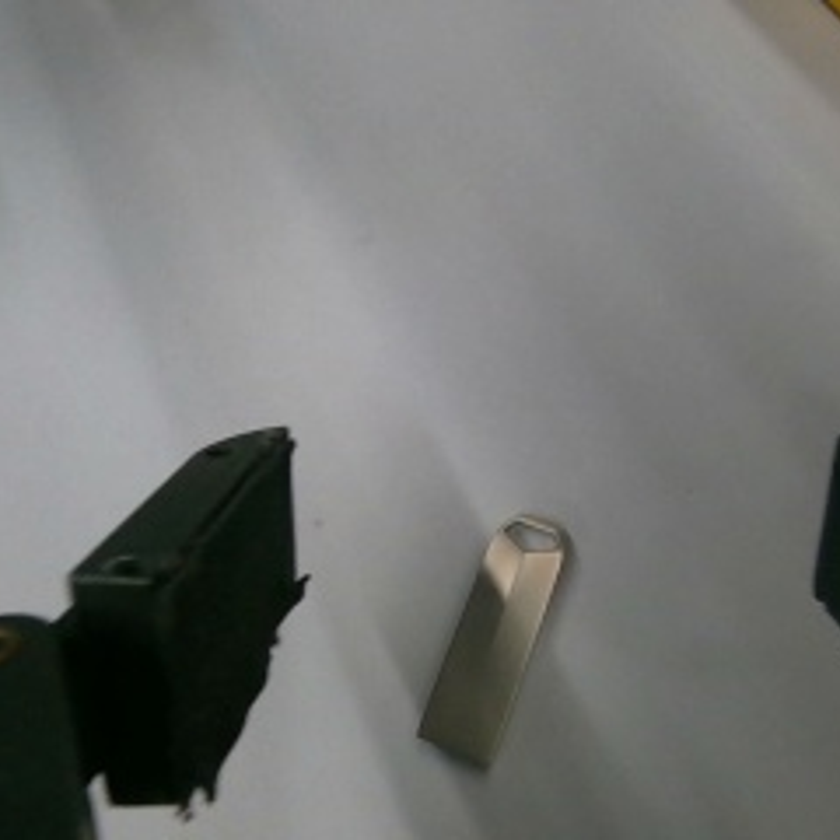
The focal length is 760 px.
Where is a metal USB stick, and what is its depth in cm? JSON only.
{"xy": [495, 642], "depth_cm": 11.9}
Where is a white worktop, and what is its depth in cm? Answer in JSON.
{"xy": [617, 264], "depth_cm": 14.8}
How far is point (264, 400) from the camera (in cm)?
14.3
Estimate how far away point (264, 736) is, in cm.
11.9
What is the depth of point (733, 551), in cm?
12.5
